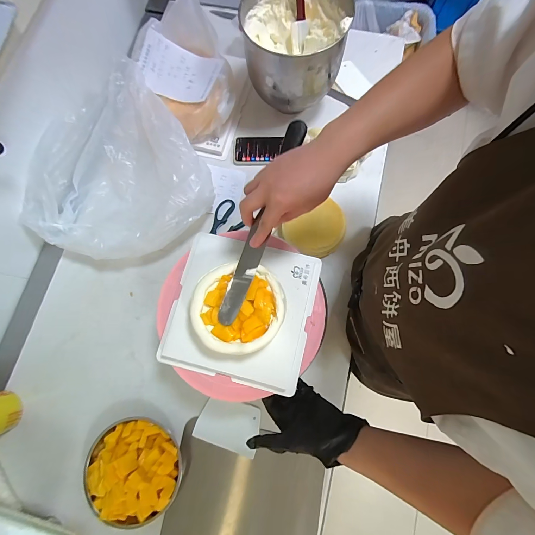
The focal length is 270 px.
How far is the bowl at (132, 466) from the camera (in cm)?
52.2
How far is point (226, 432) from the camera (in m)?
0.555
